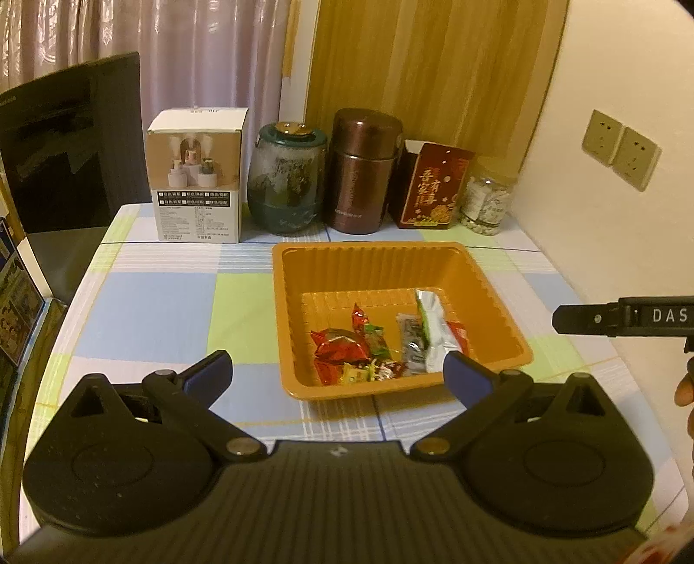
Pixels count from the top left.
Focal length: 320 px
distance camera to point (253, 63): 41in.
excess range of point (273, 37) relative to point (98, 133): 20in.
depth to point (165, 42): 35in.
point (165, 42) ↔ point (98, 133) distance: 31in.
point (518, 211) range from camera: 26in.
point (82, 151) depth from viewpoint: 18in.
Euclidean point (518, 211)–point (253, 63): 42in.
